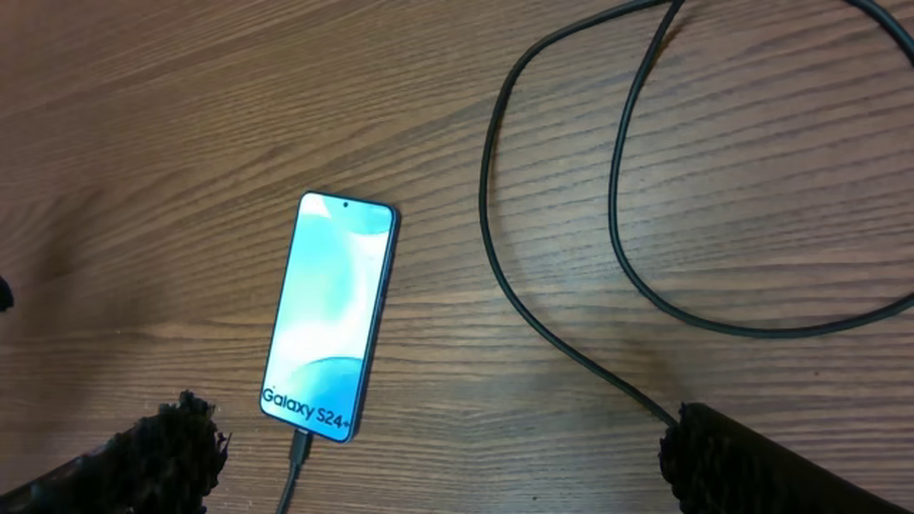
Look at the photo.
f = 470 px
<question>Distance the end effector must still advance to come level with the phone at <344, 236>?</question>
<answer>0.210 metres</answer>
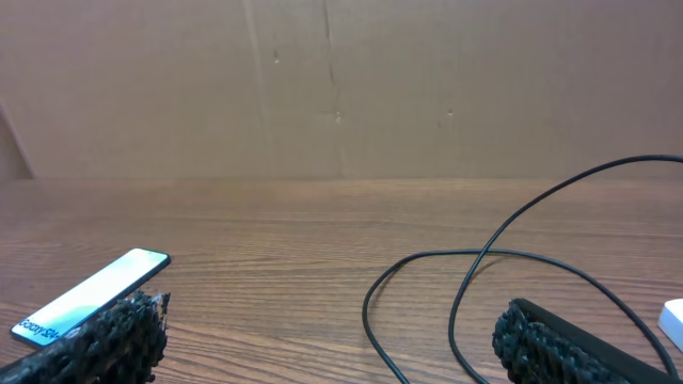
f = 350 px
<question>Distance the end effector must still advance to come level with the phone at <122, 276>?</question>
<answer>0.273 metres</answer>
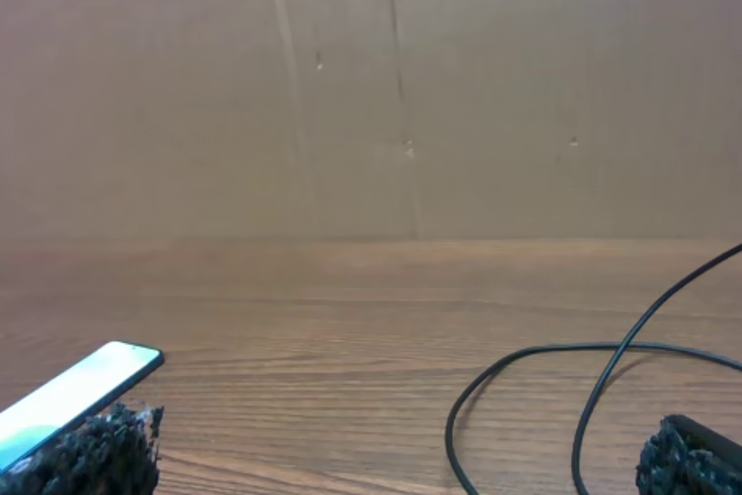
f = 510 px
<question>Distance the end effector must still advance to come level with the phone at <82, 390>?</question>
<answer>0.265 metres</answer>
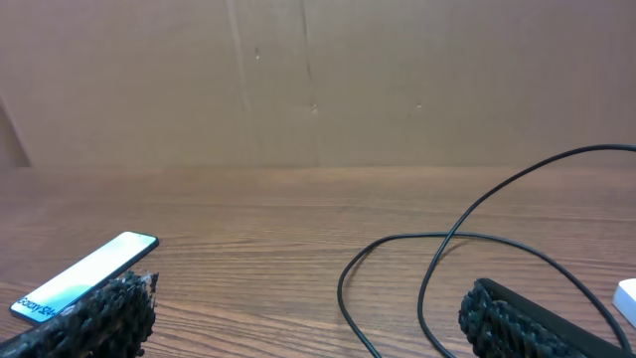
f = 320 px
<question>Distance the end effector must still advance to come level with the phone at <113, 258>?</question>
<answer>0.273 metres</answer>
